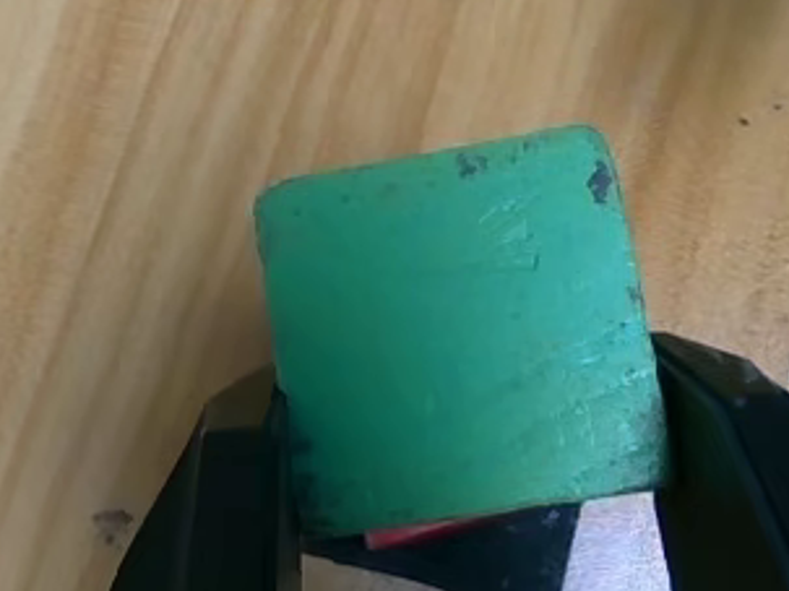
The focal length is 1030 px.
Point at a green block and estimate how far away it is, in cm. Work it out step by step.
Location: (464, 329)
Opposite edges: (276, 366), (642, 301)
Size in pixels = √((642 - 276)² + (366 - 301)²) = 372 px
Real size ≈ 4.2 cm
Distance from the camera = focal length · real size / size in pixels = 1030 · 4.2 / 372 = 11.6 cm
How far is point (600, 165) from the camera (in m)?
0.117
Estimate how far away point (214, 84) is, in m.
0.212
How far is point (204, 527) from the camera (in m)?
0.093
